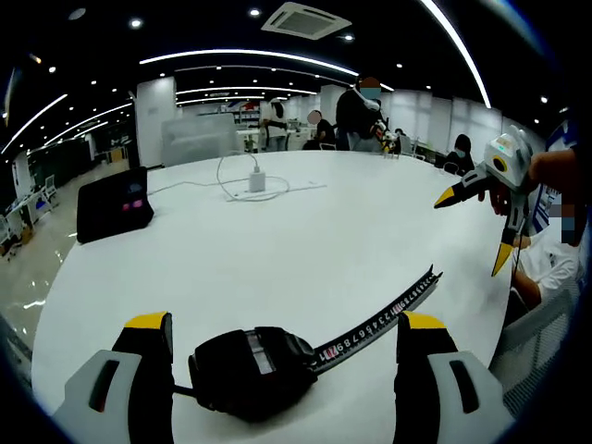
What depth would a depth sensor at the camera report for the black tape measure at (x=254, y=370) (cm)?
7.9

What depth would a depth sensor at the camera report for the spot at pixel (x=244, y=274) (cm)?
26.5

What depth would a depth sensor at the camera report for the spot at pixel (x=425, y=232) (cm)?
37.1

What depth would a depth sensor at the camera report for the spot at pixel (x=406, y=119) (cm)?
456.0

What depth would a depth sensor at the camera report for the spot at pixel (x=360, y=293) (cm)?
23.6

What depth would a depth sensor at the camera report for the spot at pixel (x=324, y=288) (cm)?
24.7

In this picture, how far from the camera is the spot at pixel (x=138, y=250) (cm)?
28.5

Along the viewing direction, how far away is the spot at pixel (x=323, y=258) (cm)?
29.9

